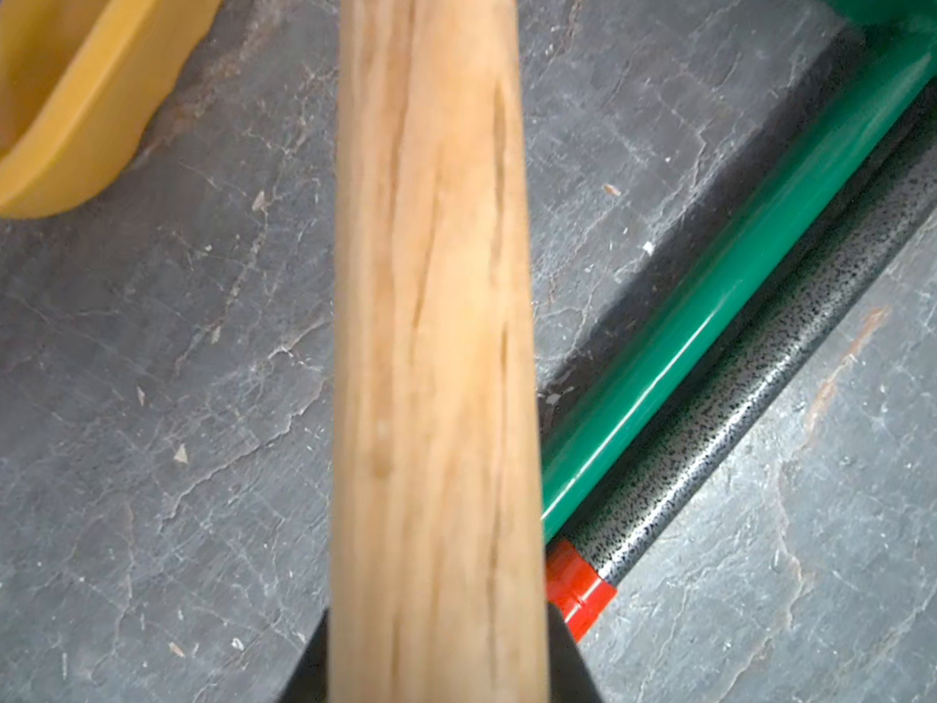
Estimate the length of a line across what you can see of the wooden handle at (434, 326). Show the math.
Physical span: about 2.2 cm
Endpoints: (336, 326), (531, 326)
Span in the image = 531 - 336 = 195 px
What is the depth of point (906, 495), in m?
0.235
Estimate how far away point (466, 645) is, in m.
0.060
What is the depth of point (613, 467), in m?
0.215
